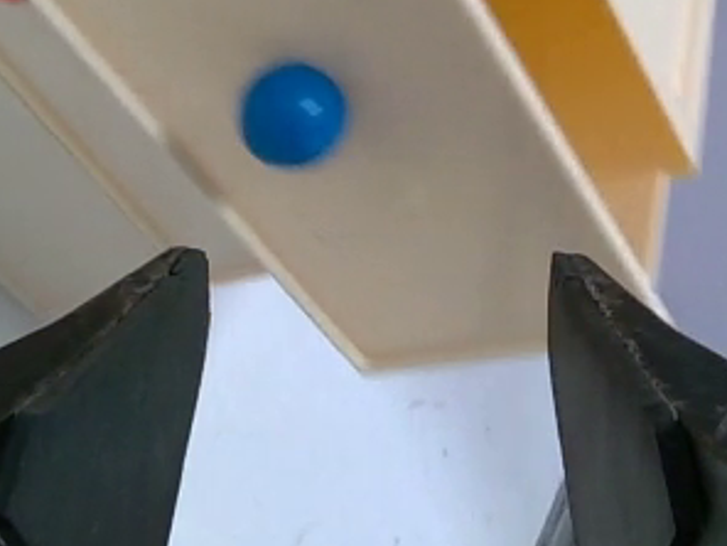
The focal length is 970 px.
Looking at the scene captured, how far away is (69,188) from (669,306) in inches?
23.60

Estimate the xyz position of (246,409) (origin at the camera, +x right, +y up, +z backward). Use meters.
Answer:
(-0.050, -0.058, -0.432)

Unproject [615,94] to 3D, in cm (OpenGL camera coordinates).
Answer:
(5.6, 4.0, -20.9)

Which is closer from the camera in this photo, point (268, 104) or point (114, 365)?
point (114, 365)

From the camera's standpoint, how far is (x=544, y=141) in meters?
0.16

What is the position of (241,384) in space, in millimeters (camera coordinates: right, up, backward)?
(-53, -48, -432)

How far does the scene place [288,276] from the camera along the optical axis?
0.21 m

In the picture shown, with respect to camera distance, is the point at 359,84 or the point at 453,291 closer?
the point at 359,84

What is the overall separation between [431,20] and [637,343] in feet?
0.23

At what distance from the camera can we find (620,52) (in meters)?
0.20

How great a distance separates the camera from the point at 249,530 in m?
0.42

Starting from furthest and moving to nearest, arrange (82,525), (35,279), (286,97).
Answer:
1. (35,279)
2. (286,97)
3. (82,525)

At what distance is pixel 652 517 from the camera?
84 millimetres

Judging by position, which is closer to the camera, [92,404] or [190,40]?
[92,404]

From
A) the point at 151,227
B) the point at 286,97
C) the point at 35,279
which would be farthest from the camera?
the point at 35,279

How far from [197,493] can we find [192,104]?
0.836ft

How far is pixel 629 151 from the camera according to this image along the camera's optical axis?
0.22 meters

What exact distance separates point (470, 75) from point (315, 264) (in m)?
0.07

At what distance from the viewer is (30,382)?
0.10 m

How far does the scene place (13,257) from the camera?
325 mm

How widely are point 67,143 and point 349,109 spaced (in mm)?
130

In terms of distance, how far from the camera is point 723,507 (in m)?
0.07

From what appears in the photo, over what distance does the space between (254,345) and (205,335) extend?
0.29 m
